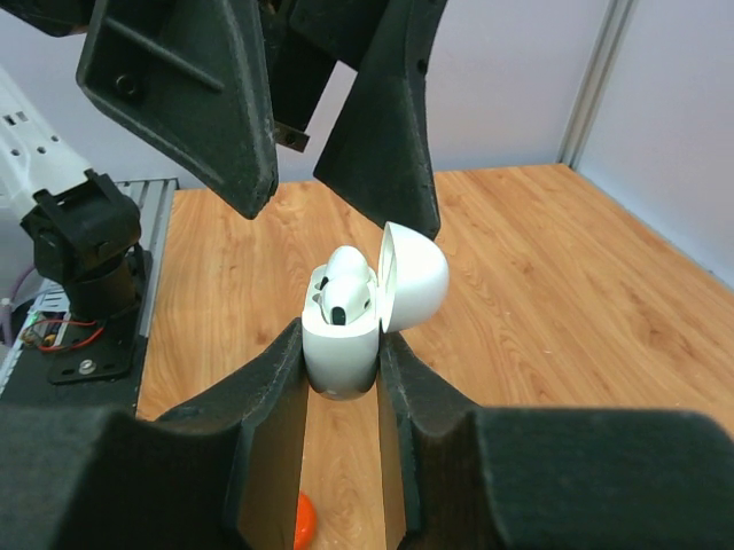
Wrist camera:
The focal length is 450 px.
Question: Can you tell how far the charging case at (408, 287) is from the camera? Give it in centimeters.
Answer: Roughly 11.0cm.

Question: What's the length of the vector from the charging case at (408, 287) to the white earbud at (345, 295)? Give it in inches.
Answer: Roughly 0.7in.

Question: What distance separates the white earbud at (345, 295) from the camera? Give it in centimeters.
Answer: Roughly 11.6cm.

